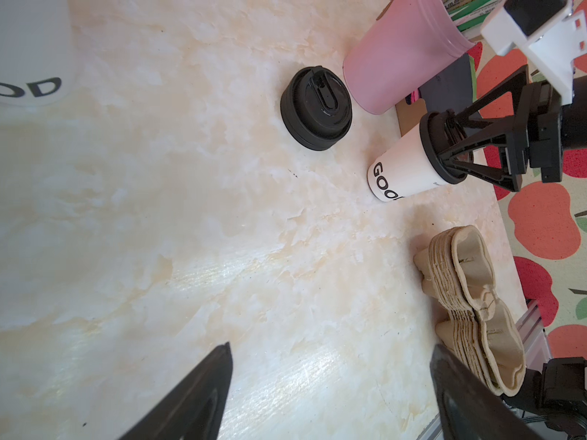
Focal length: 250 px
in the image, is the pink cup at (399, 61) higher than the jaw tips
Yes.
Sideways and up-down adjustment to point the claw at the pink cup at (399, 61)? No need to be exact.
That's 10cm right and 11cm up.
